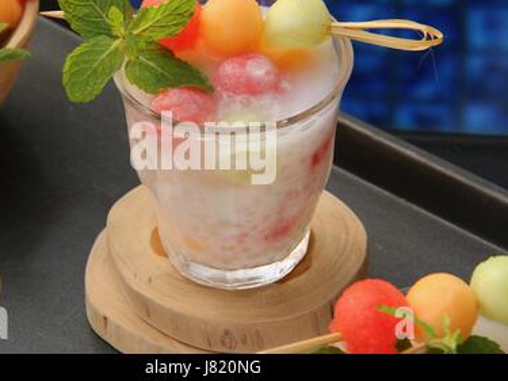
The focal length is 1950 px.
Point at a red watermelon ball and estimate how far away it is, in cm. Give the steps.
Position in the image: (369, 316)
Endpoints: (362, 353), (374, 279)
Apparent size = √((374 - 362)² + (353 - 279)²) = 75 px
Physical size ≈ 2.4 cm
Depth = focal length · physical size / apparent size = 1950 · 2.4 / 75 = 62.4 cm
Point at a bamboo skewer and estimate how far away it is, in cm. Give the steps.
Position in the image: (366, 35)
Endpoints: (41, 14), (442, 35)
Apparent size = √((442 - 41)² + (35 - 14)²) = 402 px
Physical size ≈ 14.2 cm
Depth = focal length · physical size / apparent size = 1950 · 14.2 / 402 = 68.9 cm
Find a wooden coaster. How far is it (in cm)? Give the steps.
Position in the image: (207, 304)
Endpoints: (88, 293), (362, 274)
Apparent size = √((362 - 88)² + (293 - 274)²) = 275 px
Physical size ≈ 10.1 cm
Depth = focal length · physical size / apparent size = 1950 · 10.1 / 275 = 71.6 cm
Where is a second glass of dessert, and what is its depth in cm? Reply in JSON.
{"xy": [243, 136], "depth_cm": 66.8}
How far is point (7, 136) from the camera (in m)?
0.817
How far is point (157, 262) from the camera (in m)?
0.733
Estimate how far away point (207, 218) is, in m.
0.701
